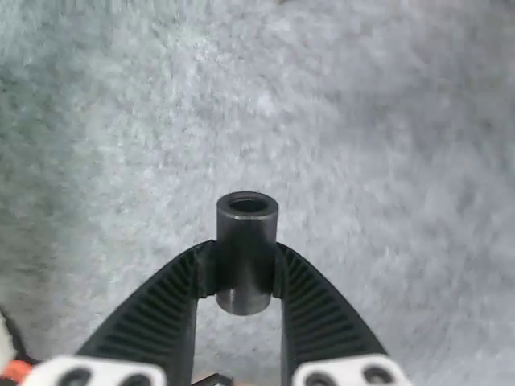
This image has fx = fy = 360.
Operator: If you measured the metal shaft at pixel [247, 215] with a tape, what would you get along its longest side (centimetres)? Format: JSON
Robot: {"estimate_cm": 4.2}
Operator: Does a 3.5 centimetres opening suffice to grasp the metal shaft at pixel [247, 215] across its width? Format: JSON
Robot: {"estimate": true}
